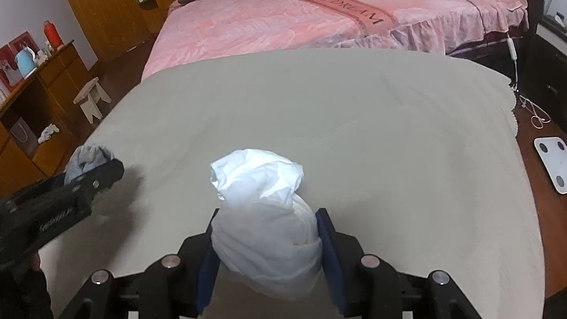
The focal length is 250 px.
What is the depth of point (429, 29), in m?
0.566
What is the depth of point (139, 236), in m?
0.176
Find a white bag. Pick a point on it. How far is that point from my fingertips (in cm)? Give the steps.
Where the fingertips would meet: at (273, 223), depth ≈ 12.9 cm
White bag: at (266, 239), depth ≈ 8.7 cm
Ahead = object depth − fingertip depth = 8.7 − 12.9 = -4.2 cm
Right of the fingertips ≈ -0.3 cm
Down from the fingertips ≈ -0.6 cm
Total distance = √(ahead² + right² + down²) = √((-4.2)² + (-0.3)² + (-0.6)²) = 4.3 cm
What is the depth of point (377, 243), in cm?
13.2
